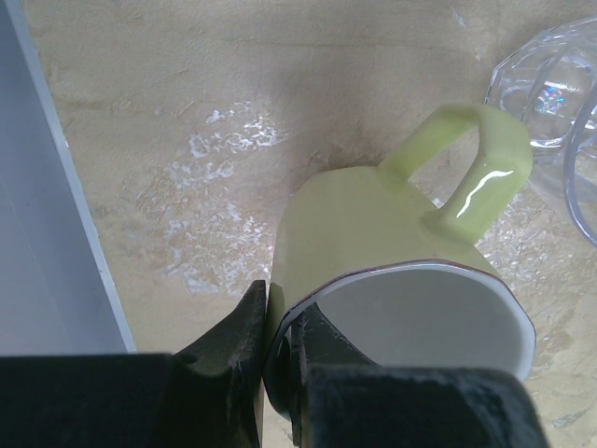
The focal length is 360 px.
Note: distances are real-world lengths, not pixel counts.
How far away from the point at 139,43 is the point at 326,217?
0.447 ft

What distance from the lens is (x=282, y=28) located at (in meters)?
0.174

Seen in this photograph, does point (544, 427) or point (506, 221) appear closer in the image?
point (544, 427)

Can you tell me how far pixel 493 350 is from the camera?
0.389ft

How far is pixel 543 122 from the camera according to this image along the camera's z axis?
7.33 inches

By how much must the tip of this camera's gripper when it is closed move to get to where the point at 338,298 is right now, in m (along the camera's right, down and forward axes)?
(0.024, 0.007, 0.013)

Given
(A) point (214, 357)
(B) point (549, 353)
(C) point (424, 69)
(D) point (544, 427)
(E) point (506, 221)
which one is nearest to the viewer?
(D) point (544, 427)

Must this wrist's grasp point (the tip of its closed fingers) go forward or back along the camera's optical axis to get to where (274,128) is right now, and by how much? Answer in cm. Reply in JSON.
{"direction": "forward", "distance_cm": 4.6}

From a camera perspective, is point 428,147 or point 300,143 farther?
point 300,143

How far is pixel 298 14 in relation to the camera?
171 millimetres

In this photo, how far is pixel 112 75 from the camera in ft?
0.614

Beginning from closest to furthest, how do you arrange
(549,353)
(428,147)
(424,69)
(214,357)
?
(214,357)
(428,147)
(424,69)
(549,353)

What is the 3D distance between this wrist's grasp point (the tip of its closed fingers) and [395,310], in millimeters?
51

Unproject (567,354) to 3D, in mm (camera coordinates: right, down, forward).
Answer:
(185, 89, 251)

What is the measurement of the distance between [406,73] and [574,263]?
157 mm

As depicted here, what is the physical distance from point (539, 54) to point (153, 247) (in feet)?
0.780

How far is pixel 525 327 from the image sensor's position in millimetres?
104

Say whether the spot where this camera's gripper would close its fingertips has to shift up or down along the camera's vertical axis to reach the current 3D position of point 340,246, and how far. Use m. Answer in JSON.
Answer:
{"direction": "up", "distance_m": 0.019}

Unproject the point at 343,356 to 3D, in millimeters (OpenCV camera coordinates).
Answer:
(4, 12, 33)

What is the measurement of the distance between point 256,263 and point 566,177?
18.5 cm

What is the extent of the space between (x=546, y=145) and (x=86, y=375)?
0.225 meters

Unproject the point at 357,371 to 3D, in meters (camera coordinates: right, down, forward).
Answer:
(0.005, 0.013, 0.032)

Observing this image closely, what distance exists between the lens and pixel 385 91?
7.25 inches

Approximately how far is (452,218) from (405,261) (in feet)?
0.078

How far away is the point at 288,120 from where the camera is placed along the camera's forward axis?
7.59 inches

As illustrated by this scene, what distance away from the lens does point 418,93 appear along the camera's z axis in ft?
0.602
